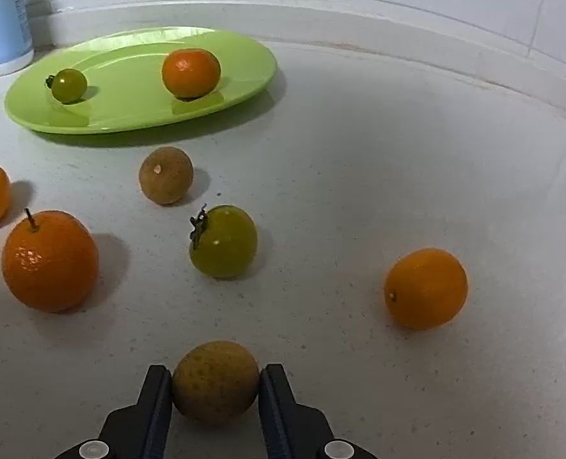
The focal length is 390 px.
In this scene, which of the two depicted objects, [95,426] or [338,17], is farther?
[338,17]

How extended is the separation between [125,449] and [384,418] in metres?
0.09

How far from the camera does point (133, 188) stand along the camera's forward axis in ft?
0.66

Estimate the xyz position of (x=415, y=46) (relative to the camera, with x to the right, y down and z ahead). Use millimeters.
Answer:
(158, -210, 402)

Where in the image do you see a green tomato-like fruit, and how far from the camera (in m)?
(223, 240), 0.149 m

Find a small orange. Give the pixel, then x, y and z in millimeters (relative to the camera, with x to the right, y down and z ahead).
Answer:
(426, 287), at (55, 21, 142)

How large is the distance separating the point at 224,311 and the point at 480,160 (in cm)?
22.5

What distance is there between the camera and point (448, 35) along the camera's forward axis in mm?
390

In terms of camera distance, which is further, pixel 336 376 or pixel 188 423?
pixel 336 376

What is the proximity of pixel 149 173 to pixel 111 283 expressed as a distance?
0.06m

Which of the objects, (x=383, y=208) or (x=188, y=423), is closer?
(x=188, y=423)

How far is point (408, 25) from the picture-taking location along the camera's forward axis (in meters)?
0.39

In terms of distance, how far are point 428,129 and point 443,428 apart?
0.748 feet

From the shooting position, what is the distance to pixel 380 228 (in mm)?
199

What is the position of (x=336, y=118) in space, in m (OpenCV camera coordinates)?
(0.040, -0.081, 0.279)

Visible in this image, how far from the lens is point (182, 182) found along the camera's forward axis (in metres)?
0.18

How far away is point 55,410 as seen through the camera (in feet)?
0.37

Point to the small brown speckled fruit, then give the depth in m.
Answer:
(215, 381), 0.105 m

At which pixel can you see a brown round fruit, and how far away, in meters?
[167,175], 0.180 meters

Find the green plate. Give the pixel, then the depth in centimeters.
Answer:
(241, 86), 26.6 centimeters

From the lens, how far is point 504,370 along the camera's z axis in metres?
0.15

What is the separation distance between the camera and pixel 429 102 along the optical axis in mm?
329
